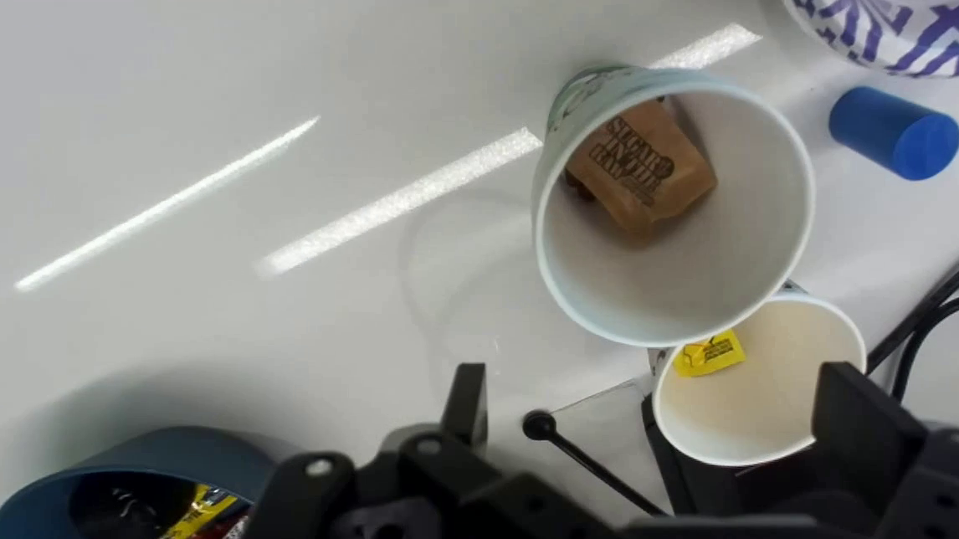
Does the blue cylinder measure less than 1.9 in from side to side? Return a boolean. -> true
Roughly how long would you say the blue cylinder is (inches)? -> 2.4 in
